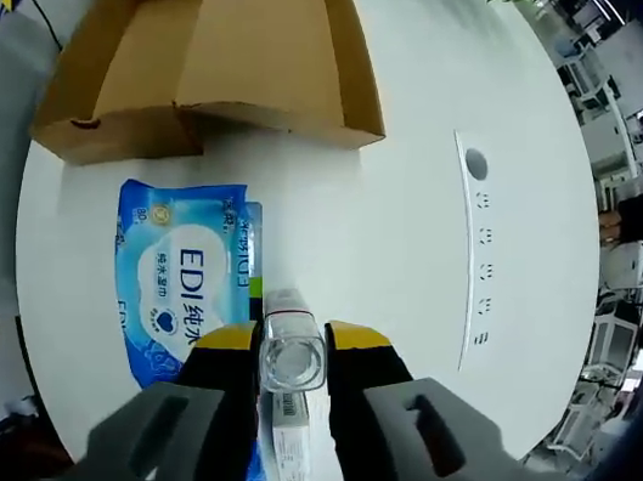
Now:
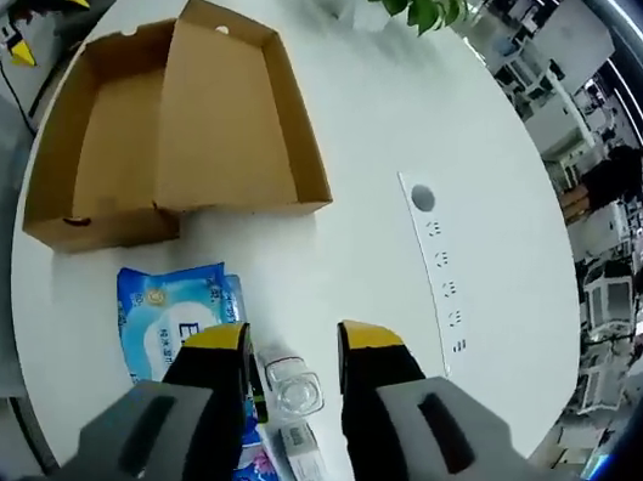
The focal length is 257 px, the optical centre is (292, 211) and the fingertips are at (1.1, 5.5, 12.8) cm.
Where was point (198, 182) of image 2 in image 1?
[230, 87]
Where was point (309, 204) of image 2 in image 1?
[359, 133]
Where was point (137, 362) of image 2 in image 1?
[128, 288]
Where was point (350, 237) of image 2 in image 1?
[395, 185]
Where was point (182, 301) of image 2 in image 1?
[190, 224]
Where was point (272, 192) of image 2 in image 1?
[319, 105]
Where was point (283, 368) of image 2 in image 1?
[288, 323]
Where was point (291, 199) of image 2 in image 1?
[338, 123]
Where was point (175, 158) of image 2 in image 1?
[207, 64]
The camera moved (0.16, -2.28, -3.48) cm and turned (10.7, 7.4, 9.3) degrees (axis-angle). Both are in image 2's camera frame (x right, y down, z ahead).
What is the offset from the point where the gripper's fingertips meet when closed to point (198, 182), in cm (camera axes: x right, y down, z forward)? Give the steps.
In image 1: (230, 87)
Lens distortion: too large to triangulate
Depth ≈ 20.2 cm
Right of the camera ≈ -7.8 cm
Down from the camera ≈ -2.4 cm
Offset = (right, down, depth) − fingertips = (-7.8, -2.4, 20.2) − (1.1, 5.5, 12.8) = (-8.9, -7.9, 7.4) cm
Between the fingers? no
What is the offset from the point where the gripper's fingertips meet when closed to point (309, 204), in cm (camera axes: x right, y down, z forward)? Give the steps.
In image 1: (359, 133)
Lens distortion: too large to triangulate
Depth ≈ 23.1 cm
Right of the camera = (x − centre x) × depth ÷ focal length = (309 − 292) × 23.1 ÷ 257 = 1.5 cm
Down from the camera = (y − centre y) × depth ÷ focal length = (204 − 211) × 23.1 ÷ 257 = -0.6 cm
Offset = (right, down, depth) − fingertips = (1.5, -0.6, 23.1) − (1.1, 5.5, 12.8) = (0.4, -6.1, 10.3) cm
Between the fingers? no
